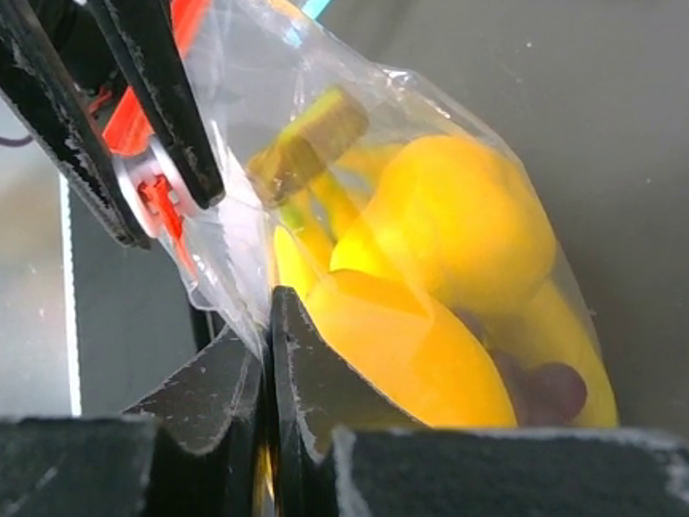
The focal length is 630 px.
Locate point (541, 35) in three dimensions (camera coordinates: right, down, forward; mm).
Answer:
(107, -121, 342)

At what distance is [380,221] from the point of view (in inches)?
8.39

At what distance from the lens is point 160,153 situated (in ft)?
0.323

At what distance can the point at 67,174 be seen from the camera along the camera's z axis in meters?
0.094

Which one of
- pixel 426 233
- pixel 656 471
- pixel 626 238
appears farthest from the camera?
pixel 626 238

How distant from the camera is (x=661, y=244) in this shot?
0.951 ft

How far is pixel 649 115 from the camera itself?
30.4 cm

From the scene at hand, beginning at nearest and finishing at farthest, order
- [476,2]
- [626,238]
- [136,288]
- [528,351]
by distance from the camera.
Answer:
[528,351] < [626,238] < [476,2] < [136,288]

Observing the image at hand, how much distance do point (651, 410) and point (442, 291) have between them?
0.405 feet

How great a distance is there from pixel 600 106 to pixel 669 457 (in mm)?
313

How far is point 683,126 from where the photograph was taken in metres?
0.295

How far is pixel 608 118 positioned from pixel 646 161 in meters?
0.029

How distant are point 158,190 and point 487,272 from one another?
0.509 ft

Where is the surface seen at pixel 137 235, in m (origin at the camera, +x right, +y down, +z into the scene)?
(-0.035, -0.004, 0.104)

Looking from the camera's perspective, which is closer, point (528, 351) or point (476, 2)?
point (528, 351)

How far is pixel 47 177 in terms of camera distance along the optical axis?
559 mm

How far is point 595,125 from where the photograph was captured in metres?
0.316

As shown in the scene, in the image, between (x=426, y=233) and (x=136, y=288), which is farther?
(x=136, y=288)

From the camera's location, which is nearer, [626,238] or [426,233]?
[426,233]

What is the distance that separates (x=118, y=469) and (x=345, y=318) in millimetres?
133

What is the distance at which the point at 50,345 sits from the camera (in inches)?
19.52

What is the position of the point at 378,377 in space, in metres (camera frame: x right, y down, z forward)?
(0.008, 0.029, 0.160)

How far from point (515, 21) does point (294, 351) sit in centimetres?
30.8
